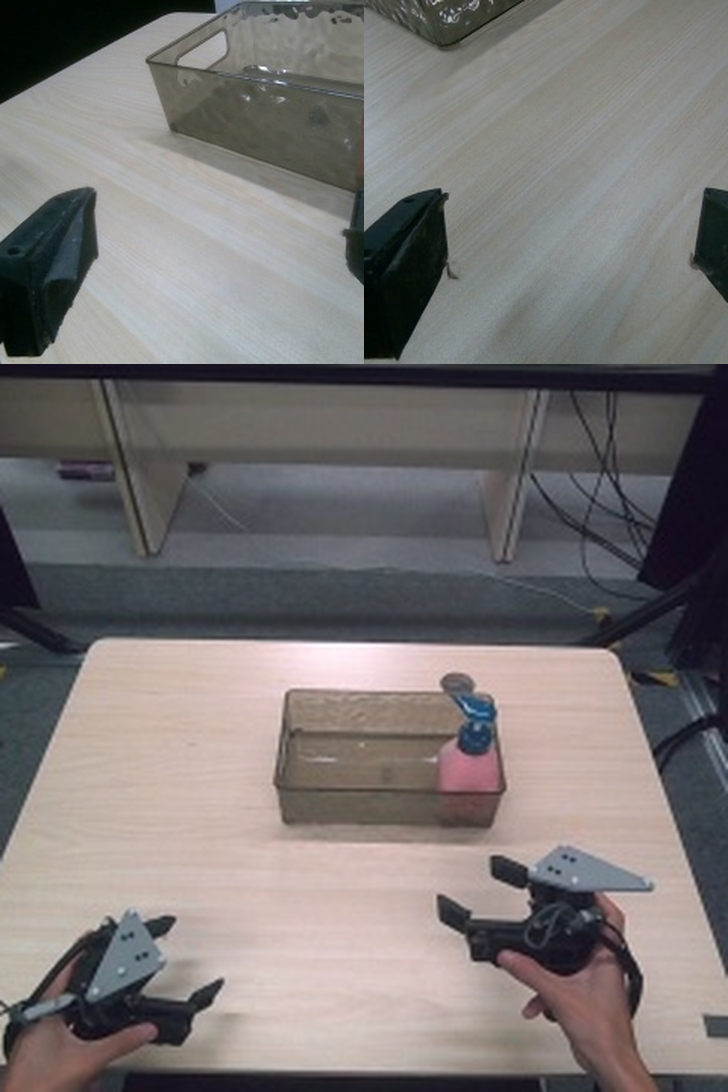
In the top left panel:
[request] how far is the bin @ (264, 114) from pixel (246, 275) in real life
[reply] 113 mm.
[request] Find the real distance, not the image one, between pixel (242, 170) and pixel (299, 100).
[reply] 83 mm.
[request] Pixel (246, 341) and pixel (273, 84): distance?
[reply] 157 mm.
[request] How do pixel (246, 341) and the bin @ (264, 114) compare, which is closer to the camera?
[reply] Pixel (246, 341).
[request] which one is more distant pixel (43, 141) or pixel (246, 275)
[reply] Pixel (43, 141).
